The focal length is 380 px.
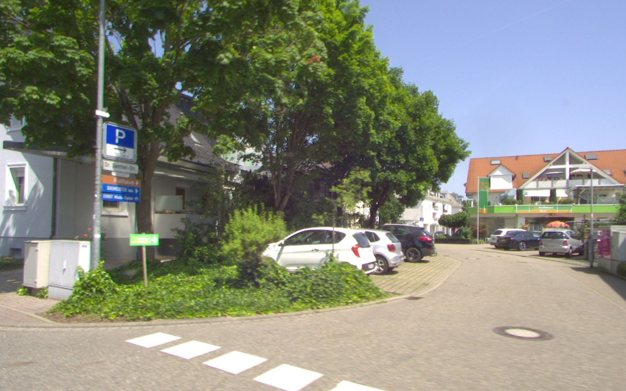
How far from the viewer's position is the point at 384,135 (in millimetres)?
15559

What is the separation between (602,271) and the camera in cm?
1455

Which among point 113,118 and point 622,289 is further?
point 622,289

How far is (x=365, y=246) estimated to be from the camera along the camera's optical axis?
33.9ft

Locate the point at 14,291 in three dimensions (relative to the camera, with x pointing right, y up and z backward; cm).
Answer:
(-628, -195, -813)

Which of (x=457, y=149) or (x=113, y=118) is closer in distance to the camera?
(x=113, y=118)

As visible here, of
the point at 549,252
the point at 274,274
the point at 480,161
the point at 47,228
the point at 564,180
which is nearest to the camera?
the point at 274,274

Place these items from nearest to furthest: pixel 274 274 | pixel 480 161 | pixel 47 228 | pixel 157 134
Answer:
pixel 274 274, pixel 157 134, pixel 47 228, pixel 480 161

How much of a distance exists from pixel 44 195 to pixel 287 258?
8877mm

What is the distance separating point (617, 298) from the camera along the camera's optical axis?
8721 millimetres

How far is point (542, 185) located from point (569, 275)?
39741 mm

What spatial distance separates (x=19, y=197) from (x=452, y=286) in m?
15.1

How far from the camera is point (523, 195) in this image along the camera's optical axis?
42218 millimetres

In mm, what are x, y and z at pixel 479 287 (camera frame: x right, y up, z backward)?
(4416, -2335, -9909)

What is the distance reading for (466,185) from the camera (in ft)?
171

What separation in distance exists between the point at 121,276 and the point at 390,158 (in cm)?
1330

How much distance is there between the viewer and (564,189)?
46.2 meters

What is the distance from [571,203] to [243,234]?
43.2 m

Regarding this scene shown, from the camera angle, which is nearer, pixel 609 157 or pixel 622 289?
pixel 622 289

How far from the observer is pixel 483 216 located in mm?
44449

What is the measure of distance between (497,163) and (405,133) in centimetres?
4192

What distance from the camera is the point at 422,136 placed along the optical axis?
63.0 ft

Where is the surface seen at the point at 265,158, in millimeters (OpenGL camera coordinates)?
(-1724, 1292, -14093)
